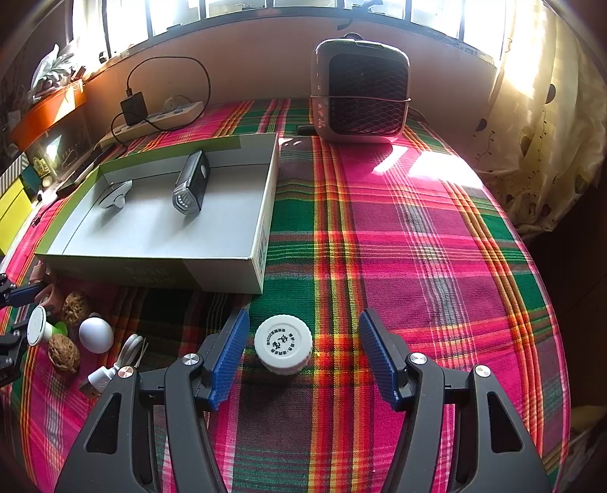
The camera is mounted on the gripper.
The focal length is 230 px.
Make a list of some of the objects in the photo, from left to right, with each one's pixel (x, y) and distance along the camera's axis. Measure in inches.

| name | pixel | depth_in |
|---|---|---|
| white plastic part | [116, 198] | 7.1 |
| black power adapter | [134, 111] | 12.4 |
| white power strip | [184, 115] | 12.8 |
| black bicycle light | [188, 193] | 6.4 |
| white cardboard box | [222, 247] | 6.2 |
| white bottle cap | [283, 343] | 3.9 |
| portable heater | [360, 89] | 7.8 |

